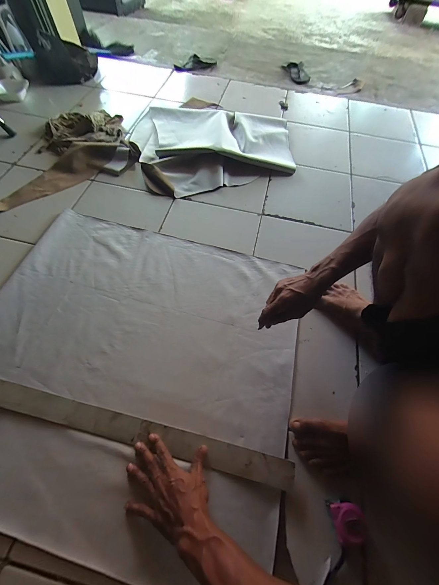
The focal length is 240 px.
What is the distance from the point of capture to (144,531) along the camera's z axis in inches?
16.26

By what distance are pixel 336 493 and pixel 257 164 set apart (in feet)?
3.053

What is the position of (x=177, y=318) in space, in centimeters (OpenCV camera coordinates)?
(-10.7, 6.7, 60.6)

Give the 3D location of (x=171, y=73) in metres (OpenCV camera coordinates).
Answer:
(-0.235, -1.087, 1.175)

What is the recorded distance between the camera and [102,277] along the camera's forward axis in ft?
2.125

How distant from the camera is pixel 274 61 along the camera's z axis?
130.6 centimetres

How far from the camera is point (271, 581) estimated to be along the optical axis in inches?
10.59

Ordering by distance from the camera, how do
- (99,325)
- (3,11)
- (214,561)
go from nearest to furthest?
1. (214,561)
2. (99,325)
3. (3,11)

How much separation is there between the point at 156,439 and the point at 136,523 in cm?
12.8

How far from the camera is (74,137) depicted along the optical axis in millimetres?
868

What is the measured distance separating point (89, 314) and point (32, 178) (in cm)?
57.9

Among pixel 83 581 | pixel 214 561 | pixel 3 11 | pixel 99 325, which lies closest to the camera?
pixel 214 561

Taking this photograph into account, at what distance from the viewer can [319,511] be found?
1.432ft

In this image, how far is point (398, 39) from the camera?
179.9 cm

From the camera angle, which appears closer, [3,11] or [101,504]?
[101,504]

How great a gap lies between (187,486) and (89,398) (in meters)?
0.271

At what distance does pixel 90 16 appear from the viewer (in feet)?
4.556

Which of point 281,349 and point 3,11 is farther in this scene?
point 3,11

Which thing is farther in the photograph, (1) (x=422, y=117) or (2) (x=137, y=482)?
(1) (x=422, y=117)

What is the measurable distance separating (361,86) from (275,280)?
1.230 meters

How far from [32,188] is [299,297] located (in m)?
0.907

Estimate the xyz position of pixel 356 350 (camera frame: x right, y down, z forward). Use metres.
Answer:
(0.337, 0.144, 0.584)

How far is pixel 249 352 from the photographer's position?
1.879ft
